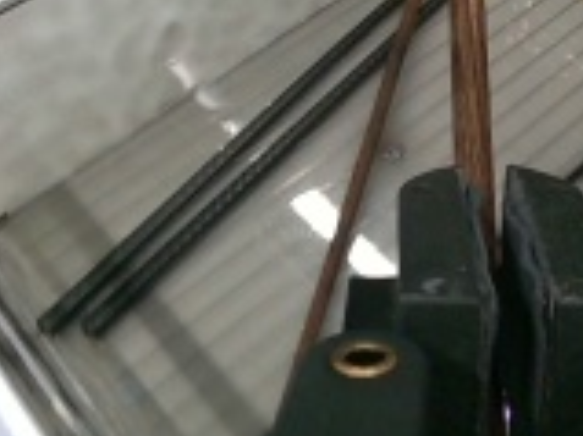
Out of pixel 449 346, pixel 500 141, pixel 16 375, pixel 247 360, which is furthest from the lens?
pixel 500 141

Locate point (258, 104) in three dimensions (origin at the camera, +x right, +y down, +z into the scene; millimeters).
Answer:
(-11, -43, 302)

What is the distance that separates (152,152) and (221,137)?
1.00 inches

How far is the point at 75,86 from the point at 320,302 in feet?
0.36

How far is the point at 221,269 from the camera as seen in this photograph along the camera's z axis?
0.27 metres

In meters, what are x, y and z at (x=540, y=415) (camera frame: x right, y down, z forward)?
(0.024, 0.019, 0.074)

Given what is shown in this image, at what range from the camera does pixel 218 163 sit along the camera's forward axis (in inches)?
11.22

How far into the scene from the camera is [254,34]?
0.31 m

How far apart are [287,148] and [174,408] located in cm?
9.6

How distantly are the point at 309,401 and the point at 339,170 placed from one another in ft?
0.72

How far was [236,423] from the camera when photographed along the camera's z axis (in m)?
0.24

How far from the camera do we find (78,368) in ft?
0.83

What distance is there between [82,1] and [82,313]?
3.85 inches

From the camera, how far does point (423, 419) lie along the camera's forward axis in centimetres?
6.2

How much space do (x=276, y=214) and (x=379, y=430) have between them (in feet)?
0.71

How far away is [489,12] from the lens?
0.31 m

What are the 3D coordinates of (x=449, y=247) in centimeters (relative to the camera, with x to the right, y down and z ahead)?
(1.6, 0.3, 8.1)

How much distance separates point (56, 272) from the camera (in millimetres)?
278

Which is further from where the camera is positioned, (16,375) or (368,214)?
(368,214)

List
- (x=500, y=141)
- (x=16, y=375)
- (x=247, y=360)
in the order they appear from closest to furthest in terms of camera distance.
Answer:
(x=16, y=375)
(x=247, y=360)
(x=500, y=141)

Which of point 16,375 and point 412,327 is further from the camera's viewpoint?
point 16,375

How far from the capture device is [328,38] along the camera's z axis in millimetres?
313

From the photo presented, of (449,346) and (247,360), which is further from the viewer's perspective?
(247,360)
